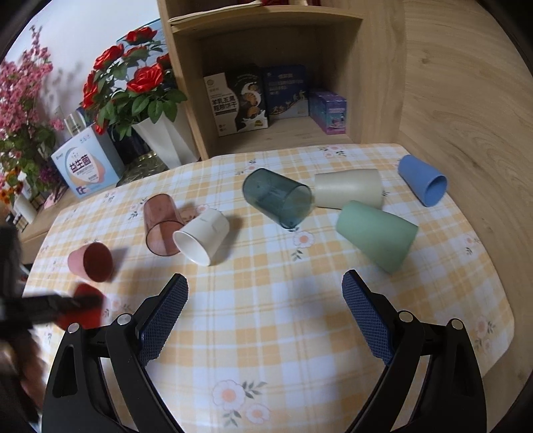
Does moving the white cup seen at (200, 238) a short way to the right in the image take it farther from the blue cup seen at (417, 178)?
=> No.
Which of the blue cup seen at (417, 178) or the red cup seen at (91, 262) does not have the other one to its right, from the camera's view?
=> The blue cup.
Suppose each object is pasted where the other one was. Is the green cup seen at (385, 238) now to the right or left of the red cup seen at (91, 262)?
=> Left.
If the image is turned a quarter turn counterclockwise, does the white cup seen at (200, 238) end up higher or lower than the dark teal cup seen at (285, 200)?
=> Lower.
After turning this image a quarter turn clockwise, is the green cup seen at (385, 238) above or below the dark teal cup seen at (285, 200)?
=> Below.
